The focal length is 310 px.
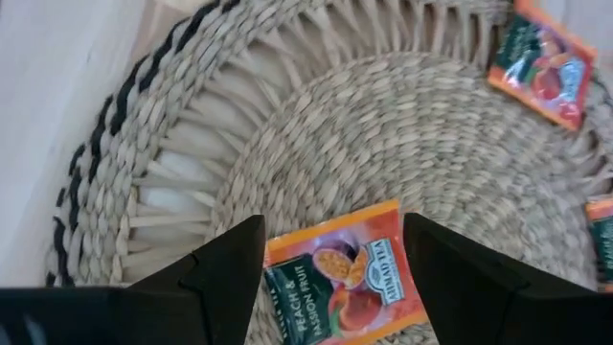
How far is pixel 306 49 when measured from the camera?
0.525 feet

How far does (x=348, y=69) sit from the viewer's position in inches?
6.53

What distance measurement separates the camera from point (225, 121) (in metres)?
0.15

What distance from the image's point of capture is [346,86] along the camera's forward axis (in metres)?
0.16

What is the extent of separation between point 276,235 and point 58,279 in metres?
0.09

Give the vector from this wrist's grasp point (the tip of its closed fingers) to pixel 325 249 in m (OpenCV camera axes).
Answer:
(-0.002, 0.017, 0.042)

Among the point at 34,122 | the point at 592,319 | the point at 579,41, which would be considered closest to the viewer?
the point at 592,319

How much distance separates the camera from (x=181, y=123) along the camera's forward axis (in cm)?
14.3

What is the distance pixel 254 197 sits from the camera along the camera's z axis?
0.15 metres

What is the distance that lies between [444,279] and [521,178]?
0.15 m

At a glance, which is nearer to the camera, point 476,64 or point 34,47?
point 34,47

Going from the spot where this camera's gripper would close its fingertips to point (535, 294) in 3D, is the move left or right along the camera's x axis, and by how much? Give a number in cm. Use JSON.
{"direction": "right", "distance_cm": 3.1}

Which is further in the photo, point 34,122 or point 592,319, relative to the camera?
point 34,122

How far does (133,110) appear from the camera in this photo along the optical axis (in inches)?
5.39

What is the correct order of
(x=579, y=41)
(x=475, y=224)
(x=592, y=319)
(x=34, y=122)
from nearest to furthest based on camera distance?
(x=592, y=319) < (x=34, y=122) < (x=475, y=224) < (x=579, y=41)

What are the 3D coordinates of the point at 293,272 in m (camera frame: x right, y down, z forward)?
(-0.007, 0.046, 0.147)

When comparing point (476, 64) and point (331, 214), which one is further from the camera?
point (476, 64)

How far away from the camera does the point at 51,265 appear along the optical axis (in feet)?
0.41

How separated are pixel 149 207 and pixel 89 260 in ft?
0.10

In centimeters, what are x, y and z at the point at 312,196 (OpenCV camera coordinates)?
(0.2, 1.1, 15.5)

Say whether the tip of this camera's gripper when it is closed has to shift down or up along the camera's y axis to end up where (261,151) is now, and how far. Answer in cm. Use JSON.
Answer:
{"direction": "up", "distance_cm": 3.0}

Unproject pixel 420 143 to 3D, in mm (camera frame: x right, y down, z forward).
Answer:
(63, -18, 174)

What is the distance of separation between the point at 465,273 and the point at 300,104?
0.11 m

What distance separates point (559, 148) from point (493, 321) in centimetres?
19.8

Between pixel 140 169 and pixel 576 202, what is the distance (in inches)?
10.39

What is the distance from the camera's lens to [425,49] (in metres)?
0.18

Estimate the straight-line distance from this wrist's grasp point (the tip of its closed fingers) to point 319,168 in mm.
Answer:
52
